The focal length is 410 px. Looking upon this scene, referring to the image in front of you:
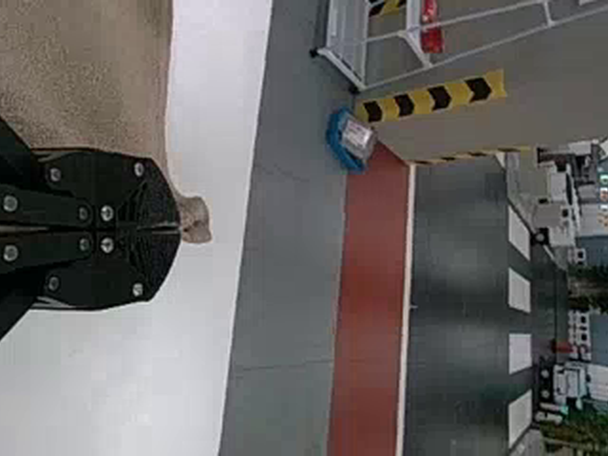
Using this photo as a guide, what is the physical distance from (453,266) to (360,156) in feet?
6.77

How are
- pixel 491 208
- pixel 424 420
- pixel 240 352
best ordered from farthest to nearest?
1. pixel 491 208
2. pixel 424 420
3. pixel 240 352

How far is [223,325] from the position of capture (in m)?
0.45

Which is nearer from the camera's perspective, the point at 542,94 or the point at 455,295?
the point at 542,94

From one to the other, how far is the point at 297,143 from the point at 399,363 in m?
1.67

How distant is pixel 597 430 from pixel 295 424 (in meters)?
7.50

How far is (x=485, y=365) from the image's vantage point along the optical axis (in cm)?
448.7

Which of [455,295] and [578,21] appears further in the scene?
[455,295]

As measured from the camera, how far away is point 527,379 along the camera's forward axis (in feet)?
21.50

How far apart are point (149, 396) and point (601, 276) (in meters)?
14.10

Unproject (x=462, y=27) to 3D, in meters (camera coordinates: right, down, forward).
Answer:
(0.790, -0.998, 2.010)

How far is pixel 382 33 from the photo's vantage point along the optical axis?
2.29 m

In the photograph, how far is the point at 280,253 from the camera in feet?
5.87

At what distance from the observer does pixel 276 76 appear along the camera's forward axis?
181.4 centimetres

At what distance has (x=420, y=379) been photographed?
9.847 feet

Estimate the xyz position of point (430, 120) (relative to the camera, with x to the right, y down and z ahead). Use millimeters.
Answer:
(689, -585, 2218)

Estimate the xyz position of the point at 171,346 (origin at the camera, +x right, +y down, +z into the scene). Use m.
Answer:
(-0.127, 0.114, 0.401)

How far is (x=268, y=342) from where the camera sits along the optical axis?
1.70 metres

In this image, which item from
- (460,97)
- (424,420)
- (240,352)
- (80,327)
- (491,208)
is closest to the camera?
(80,327)

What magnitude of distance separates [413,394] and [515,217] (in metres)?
4.51

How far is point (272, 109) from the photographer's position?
70.48 inches

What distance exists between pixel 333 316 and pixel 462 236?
2.38 m

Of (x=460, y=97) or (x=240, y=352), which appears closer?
(x=240, y=352)
